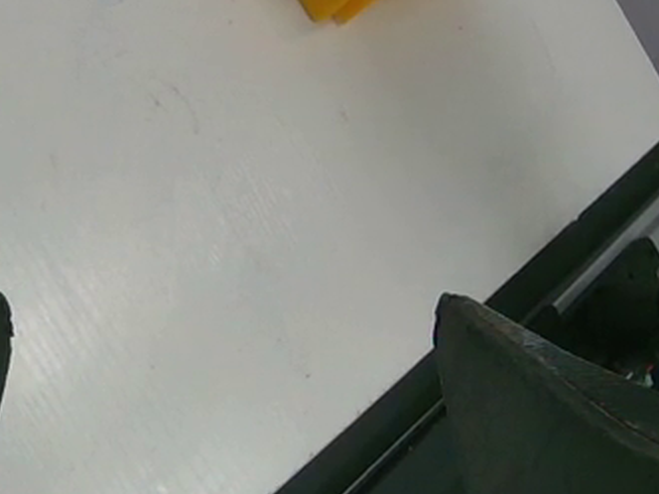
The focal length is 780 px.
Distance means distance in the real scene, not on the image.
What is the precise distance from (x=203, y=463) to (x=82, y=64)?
24.0 centimetres

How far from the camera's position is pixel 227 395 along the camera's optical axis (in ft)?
1.479

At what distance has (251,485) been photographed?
44.8 centimetres

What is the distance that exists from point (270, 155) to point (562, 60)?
0.332m

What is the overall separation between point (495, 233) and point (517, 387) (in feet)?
1.667

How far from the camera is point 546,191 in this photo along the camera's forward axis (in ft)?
2.149

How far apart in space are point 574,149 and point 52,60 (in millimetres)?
449

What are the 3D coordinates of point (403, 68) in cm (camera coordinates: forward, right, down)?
(59.2, 5.4, -13.4)

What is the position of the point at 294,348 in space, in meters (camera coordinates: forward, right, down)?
(0.484, -0.022, 0.062)

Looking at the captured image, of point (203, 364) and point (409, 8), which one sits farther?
point (409, 8)

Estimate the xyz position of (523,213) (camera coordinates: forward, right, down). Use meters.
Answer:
(0.633, 0.149, -0.027)

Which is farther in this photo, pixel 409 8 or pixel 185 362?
pixel 409 8

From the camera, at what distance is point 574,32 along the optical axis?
72.7cm

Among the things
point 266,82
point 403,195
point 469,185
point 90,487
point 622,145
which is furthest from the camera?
point 622,145

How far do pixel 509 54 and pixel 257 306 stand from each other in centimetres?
33.6

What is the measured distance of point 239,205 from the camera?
48.3 centimetres

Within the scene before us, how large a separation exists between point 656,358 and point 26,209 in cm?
44.4

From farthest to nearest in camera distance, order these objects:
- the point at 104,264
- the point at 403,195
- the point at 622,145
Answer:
the point at 622,145 → the point at 403,195 → the point at 104,264

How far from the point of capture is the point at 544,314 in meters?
0.612

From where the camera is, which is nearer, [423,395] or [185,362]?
[185,362]

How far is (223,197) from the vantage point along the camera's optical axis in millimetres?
477

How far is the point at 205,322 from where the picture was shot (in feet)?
1.483

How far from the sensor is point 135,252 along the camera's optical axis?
17.14 inches
